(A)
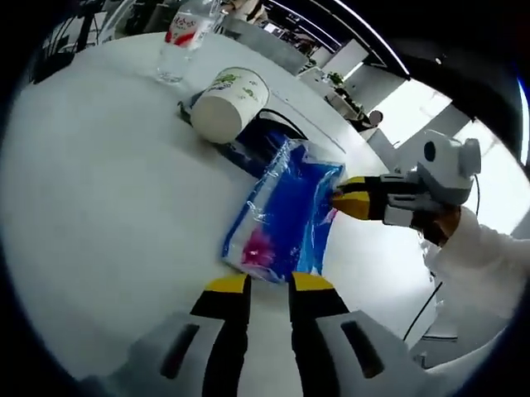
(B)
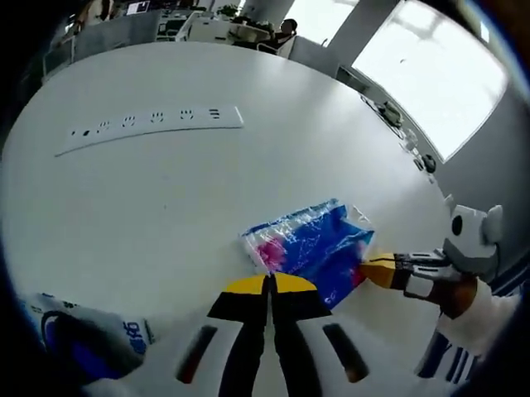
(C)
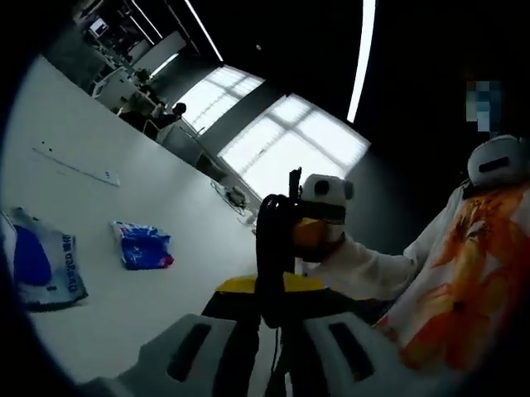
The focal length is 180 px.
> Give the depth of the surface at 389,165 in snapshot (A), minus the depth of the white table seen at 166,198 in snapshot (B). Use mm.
1180 mm
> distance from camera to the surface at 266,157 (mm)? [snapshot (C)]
2647 mm
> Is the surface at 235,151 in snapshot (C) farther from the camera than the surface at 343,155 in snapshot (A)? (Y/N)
Y
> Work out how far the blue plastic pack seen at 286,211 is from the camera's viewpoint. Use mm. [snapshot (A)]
148 mm
